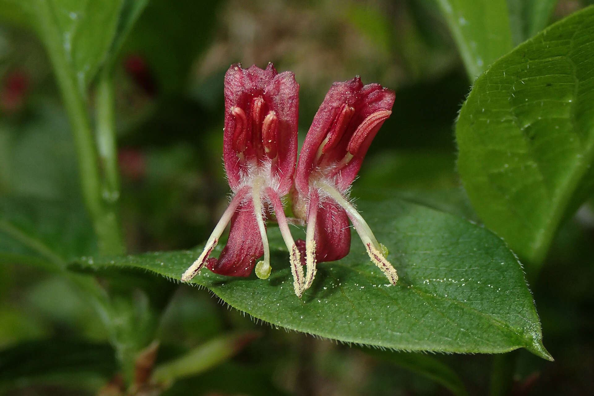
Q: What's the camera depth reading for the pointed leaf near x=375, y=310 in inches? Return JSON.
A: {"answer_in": 1.5}
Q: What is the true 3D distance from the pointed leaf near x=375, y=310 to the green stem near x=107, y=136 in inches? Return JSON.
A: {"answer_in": 1.1}
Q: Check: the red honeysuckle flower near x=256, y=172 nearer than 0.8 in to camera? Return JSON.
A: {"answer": false}
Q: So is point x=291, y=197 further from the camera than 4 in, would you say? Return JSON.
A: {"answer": false}
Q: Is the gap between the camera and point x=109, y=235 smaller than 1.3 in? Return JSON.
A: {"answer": false}
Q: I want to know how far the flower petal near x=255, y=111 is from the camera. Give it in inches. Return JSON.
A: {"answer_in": 1.6}
